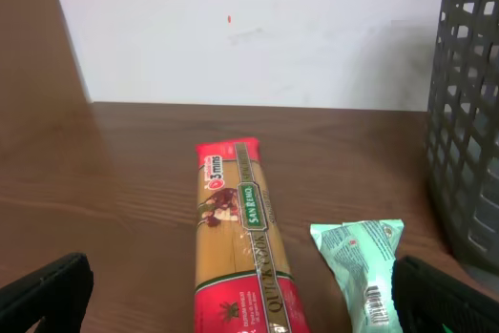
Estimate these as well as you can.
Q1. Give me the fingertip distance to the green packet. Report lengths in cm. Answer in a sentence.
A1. Right now, the green packet is 19.6cm from the gripper tips.

